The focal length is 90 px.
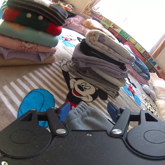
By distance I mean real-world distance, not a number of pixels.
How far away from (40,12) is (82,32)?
99.4 centimetres

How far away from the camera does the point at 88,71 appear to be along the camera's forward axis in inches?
15.01

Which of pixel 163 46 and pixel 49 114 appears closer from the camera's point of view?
pixel 49 114

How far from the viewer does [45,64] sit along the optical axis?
12.35 inches

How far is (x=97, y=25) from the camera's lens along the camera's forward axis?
1110 millimetres

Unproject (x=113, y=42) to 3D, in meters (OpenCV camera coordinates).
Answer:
(0.117, -0.157, 0.330)

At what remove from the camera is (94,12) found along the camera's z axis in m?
1.19

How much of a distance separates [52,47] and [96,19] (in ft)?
4.60

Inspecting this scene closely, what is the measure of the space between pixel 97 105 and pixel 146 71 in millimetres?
1101

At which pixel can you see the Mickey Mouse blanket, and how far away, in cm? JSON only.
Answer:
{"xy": [25, 78], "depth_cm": 22.3}

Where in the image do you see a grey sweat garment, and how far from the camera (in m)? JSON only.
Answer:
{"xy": [87, 118], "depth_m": 0.223}

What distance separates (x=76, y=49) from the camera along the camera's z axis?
0.34 metres

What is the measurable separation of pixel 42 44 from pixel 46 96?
0.15 meters

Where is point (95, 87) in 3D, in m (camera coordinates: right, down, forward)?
(0.051, 0.019, 0.380)

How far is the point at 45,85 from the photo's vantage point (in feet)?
0.82

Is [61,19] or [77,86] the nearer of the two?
[61,19]

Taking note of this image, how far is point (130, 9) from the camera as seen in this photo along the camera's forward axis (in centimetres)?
112.6

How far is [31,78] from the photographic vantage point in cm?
23.8

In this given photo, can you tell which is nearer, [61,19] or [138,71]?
[61,19]
